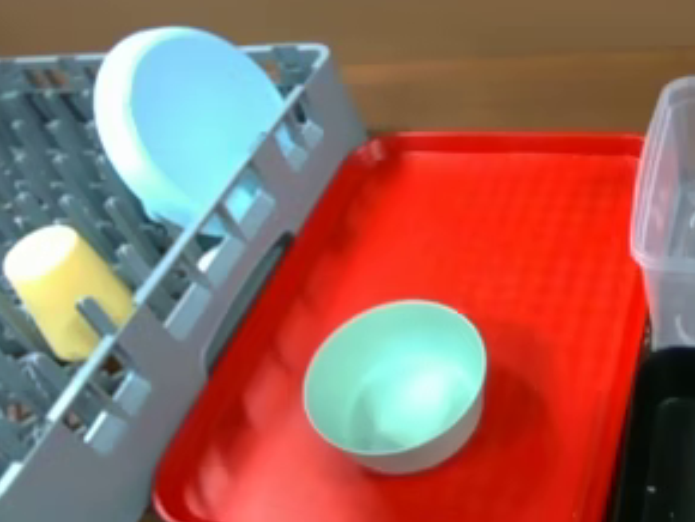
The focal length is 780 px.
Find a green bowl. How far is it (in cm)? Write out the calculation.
Pixel: (396, 369)
Edge pixels: (305, 386), (482, 386)
Apparent size = 482 - 305 = 177 px
True size: about 11.4 cm
Depth = focal length * true size / apparent size = 780 * 11.4 / 177 = 50.2 cm
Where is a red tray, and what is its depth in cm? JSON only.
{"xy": [466, 221], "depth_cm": 64.3}
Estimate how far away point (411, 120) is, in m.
0.77
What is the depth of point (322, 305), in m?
0.61
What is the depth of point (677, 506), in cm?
43.7
